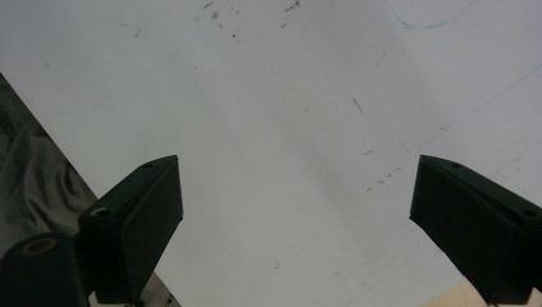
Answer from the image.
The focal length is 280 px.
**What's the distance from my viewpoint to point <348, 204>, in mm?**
The camera is 238 millimetres from point <348, 204>.

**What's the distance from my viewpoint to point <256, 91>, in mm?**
The camera is 232 millimetres from point <256, 91>.

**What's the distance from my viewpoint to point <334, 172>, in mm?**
The camera is 235 millimetres from point <334, 172>.

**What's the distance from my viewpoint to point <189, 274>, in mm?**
The camera is 255 millimetres from point <189, 274>.

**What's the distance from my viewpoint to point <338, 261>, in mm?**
The camera is 244 millimetres from point <338, 261>.

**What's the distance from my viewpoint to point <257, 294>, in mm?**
The camera is 253 millimetres from point <257, 294>.

